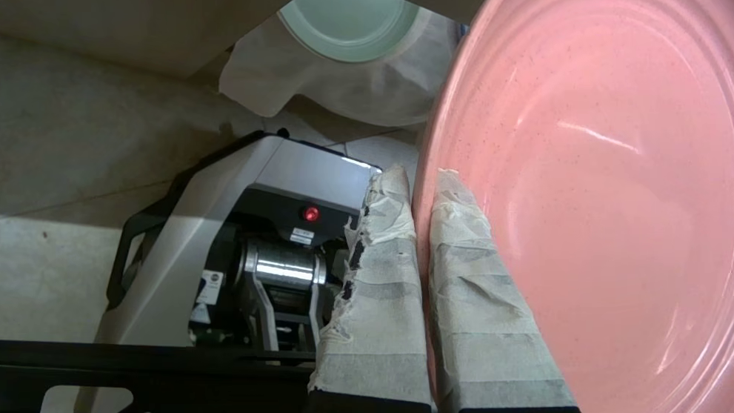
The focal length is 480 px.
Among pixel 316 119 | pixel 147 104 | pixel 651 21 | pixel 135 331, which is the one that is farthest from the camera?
pixel 316 119

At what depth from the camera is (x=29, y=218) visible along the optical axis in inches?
34.64

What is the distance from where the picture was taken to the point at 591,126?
0.16m

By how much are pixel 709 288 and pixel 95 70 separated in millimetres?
982

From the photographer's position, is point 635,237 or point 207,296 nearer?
point 635,237

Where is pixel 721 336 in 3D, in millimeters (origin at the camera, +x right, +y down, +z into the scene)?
(137, 50, 182)

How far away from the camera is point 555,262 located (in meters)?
0.17

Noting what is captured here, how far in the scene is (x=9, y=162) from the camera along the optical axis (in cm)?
85.8

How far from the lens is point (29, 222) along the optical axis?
0.88 meters

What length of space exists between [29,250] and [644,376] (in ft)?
3.32

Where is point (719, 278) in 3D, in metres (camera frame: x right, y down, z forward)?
(0.138, 0.028, 0.184)

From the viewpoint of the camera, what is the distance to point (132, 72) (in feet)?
2.98

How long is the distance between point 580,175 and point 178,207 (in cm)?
72.5

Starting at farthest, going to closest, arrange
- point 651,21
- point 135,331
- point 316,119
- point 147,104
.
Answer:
point 316,119 > point 147,104 > point 135,331 > point 651,21

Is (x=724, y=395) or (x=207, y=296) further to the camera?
(x=207, y=296)

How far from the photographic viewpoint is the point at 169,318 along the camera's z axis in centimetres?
78.7

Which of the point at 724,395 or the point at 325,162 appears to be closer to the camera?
the point at 724,395

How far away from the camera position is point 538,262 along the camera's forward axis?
163 millimetres

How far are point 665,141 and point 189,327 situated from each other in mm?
811

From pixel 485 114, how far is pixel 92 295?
99.4 cm

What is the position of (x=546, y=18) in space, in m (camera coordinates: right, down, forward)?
(0.056, -0.058, 0.149)

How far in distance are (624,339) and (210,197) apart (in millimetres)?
704

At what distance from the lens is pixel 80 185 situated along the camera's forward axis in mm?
901
